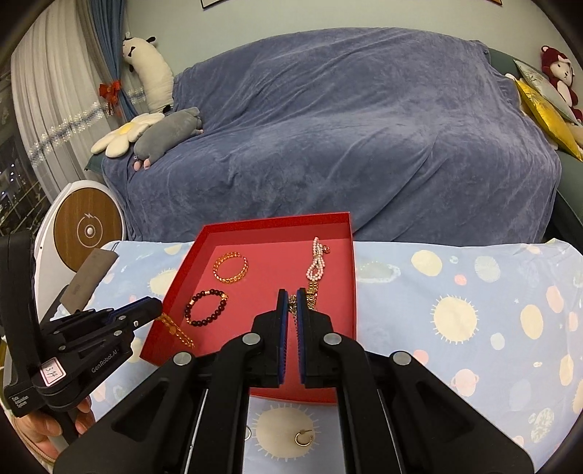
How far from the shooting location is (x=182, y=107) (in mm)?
1194

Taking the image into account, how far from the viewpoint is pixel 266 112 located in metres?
0.96

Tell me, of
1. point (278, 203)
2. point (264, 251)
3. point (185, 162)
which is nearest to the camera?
point (264, 251)

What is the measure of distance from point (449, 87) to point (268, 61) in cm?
92.8

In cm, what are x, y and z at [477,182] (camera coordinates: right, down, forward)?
(61.3, -17.8, 53.5)

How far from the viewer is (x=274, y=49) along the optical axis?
3.051 feet

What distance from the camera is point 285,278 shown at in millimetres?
306

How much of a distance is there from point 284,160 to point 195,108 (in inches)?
32.26

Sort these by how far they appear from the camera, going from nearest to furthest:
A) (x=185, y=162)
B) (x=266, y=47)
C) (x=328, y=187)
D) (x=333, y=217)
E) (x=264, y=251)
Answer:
(x=333, y=217)
(x=264, y=251)
(x=328, y=187)
(x=185, y=162)
(x=266, y=47)

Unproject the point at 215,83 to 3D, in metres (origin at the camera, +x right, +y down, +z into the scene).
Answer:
(-0.476, -0.952, 1.100)

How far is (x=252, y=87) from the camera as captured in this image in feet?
3.20

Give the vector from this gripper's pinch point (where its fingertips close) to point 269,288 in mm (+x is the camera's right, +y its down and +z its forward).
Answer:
(-31, 34, 170)

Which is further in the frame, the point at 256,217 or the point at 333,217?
the point at 256,217

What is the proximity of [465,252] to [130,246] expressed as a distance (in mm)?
697

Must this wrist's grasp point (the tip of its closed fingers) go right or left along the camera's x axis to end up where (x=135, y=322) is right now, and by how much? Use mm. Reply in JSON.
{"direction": "left", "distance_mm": 128}

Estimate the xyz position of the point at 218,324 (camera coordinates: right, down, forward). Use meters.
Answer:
(-0.097, 0.116, 0.271)

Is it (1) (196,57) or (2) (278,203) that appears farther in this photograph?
(1) (196,57)

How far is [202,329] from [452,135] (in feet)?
2.84

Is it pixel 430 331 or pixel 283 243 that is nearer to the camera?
pixel 430 331

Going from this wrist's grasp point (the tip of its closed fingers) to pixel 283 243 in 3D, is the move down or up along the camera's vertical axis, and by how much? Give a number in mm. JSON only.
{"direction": "up", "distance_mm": 27}

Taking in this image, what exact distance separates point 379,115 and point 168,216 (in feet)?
3.36

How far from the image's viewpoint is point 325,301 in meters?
0.27

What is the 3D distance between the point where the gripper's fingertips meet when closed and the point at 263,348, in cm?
5.3

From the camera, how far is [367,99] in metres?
0.81

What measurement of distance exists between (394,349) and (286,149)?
2.165 feet

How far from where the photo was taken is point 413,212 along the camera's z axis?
2.125 feet

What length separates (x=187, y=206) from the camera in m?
0.89
